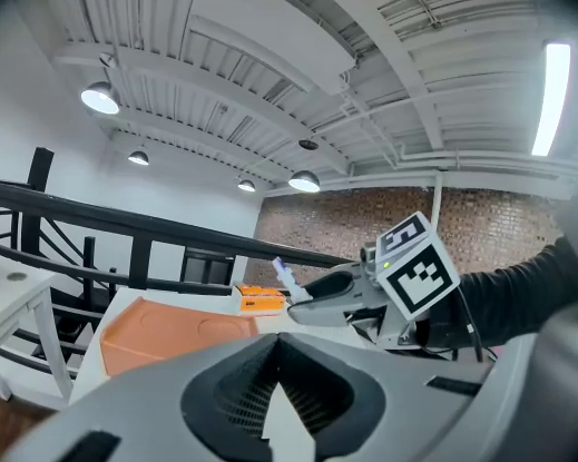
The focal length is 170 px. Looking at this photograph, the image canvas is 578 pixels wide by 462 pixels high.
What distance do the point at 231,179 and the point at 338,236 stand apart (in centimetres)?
518.5

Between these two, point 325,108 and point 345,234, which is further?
point 345,234

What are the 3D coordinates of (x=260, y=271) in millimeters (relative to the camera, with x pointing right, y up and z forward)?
(-1286, -1779, 7286)

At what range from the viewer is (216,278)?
8.11m

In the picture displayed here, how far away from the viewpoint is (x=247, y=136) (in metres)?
4.36

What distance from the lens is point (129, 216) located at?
0.47m

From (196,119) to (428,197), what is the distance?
5727mm

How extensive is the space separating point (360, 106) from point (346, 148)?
183.4 cm

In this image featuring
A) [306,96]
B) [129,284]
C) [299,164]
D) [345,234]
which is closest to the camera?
[129,284]

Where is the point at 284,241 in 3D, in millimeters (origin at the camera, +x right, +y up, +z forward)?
(-166, -377, 6373)

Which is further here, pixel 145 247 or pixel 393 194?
pixel 393 194

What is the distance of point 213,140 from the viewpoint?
448.9cm

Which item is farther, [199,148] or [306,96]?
[199,148]

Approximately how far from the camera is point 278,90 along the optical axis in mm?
2518

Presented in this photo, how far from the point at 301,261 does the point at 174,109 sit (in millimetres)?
4882

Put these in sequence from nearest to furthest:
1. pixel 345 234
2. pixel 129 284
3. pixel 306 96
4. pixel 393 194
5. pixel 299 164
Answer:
pixel 129 284
pixel 306 96
pixel 393 194
pixel 345 234
pixel 299 164

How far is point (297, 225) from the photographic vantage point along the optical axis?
5999 millimetres

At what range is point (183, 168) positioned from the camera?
586.3 centimetres

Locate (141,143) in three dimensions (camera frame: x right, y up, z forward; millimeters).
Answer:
(-5358, 3416, 4732)

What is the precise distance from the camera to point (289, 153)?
491.4cm

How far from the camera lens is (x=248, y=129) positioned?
3.98 meters

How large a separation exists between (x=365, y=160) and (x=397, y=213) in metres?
1.71

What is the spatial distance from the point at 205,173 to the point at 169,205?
1.94 meters
